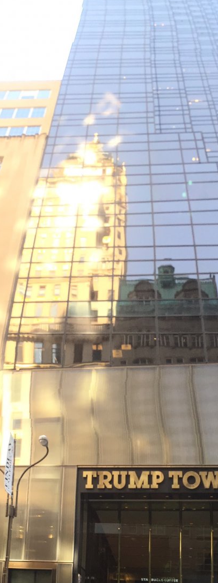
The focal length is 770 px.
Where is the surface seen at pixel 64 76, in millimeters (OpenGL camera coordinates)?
(-3783, 18309, -67484)

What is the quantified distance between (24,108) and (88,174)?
12303 mm

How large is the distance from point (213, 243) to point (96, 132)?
15.5 meters

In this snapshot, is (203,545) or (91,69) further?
(91,69)

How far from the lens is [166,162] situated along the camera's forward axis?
52.3 metres

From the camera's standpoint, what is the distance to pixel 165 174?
51.1m

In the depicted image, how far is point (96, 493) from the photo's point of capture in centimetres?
3650

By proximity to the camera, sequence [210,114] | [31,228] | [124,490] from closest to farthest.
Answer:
[124,490] → [31,228] → [210,114]

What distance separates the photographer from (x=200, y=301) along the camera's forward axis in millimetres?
41990

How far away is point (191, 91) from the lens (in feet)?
208

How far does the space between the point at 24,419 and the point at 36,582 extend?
7814mm

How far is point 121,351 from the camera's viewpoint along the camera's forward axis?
39996 mm

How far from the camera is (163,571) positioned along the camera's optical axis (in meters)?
37.9

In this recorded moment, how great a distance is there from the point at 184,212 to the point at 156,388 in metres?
13.9

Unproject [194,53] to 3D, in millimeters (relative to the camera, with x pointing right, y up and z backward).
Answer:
(8105, 22317, -74151)

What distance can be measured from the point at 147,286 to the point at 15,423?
10892mm

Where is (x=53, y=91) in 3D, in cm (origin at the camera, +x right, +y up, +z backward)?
(-452, 1622, -6408)

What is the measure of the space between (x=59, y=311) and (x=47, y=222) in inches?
306

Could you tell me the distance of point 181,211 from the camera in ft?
156

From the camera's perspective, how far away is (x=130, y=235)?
46275 millimetres

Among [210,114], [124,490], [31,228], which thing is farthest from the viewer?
[210,114]

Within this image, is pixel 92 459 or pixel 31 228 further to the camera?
pixel 31 228

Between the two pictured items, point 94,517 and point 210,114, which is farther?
point 210,114
